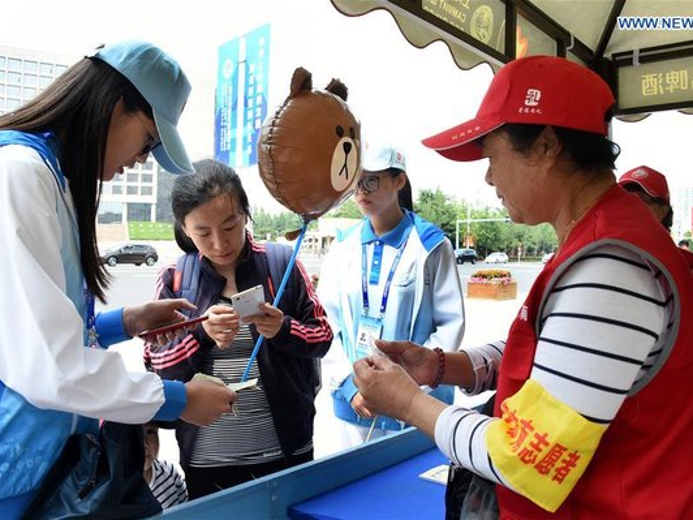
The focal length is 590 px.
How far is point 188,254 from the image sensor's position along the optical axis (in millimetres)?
1611

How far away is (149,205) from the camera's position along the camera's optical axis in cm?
218

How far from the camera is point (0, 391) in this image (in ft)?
2.51

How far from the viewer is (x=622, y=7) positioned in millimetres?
3261

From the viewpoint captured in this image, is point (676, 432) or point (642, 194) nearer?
point (676, 432)

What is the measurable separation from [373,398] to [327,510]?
341 mm

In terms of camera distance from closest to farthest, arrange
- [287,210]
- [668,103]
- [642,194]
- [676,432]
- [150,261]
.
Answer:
[676,432], [287,210], [642,194], [150,261], [668,103]

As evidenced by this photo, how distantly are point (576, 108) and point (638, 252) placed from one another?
0.23 meters

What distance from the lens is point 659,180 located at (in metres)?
2.29

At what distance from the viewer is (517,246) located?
6928 mm

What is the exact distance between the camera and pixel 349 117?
129 cm

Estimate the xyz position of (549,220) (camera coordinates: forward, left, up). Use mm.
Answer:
(880, -306, 59)

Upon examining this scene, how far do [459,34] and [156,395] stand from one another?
214cm

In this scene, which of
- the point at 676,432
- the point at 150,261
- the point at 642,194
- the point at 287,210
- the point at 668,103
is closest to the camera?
the point at 676,432

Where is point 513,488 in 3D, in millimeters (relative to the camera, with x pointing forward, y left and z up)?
(720, -207, -282)

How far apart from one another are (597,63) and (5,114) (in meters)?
3.48

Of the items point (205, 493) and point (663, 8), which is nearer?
point (205, 493)

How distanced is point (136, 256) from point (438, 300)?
142 centimetres

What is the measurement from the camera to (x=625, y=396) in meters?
0.70

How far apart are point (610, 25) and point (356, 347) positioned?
265cm

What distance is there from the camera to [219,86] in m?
3.28

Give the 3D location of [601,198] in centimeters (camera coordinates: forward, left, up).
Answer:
(79, -34, 8)

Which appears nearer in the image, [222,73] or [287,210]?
[287,210]
